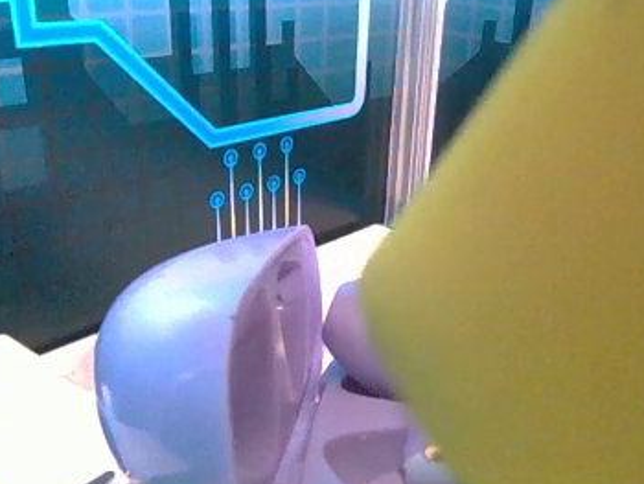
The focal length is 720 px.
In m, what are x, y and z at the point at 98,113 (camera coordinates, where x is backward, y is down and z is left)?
(-0.598, -0.104, 0.179)

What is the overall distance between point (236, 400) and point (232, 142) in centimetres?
66.4

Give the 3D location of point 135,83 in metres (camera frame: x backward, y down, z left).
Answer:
(-0.614, -0.132, 0.155)

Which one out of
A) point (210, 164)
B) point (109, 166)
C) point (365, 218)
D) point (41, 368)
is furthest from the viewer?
point (365, 218)

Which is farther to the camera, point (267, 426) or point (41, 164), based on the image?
point (41, 164)

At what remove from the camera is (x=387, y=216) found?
91.4cm

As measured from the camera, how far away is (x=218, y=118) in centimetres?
68.5

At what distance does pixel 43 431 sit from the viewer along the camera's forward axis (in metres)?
0.485

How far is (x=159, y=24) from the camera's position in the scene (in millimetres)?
612

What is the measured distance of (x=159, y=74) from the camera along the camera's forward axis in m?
0.627

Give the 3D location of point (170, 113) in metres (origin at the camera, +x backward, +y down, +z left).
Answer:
(-0.646, -0.113, 0.132)

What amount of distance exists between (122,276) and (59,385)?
0.162 m

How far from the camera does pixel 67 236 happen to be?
24.05 inches

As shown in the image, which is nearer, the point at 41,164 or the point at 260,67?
the point at 41,164

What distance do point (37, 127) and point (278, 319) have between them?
0.543 m

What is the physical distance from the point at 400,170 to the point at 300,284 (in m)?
0.814

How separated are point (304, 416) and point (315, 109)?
71.6 centimetres

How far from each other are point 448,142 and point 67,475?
57.2 cm

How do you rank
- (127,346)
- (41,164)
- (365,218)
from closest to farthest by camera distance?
(127,346) → (41,164) → (365,218)

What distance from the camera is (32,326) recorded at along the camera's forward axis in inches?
24.11

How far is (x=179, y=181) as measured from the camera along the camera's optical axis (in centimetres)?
67.6

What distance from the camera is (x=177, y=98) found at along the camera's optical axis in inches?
25.49

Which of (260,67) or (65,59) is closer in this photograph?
(65,59)
